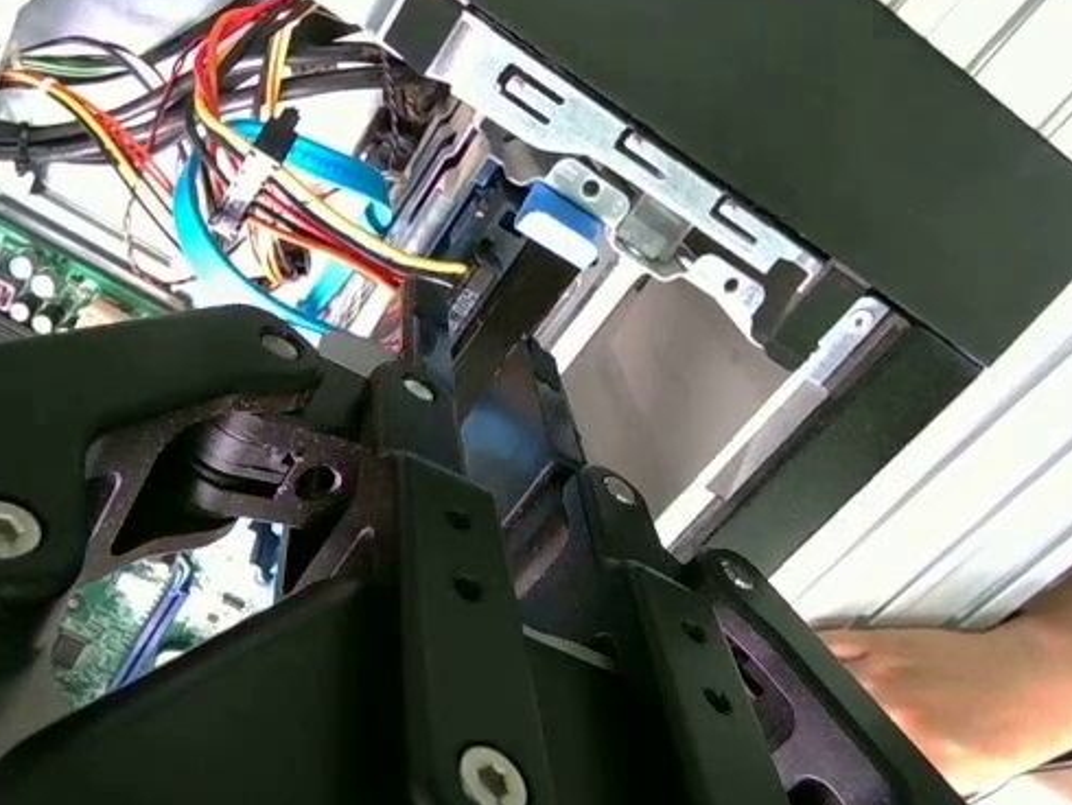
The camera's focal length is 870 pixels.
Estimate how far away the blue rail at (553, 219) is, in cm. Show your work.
True size ~ 1.9 cm
Edge pixels: (523, 201), (603, 250)
Size in the image = sqrt((603 - 523)**2 + (250 - 201)**2) = 94 px
Depth = focal length * true size / size in the image = 870 * 1.9 / 94 = 17.6 cm
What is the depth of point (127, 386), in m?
0.090
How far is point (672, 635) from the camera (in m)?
0.094
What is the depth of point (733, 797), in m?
0.075
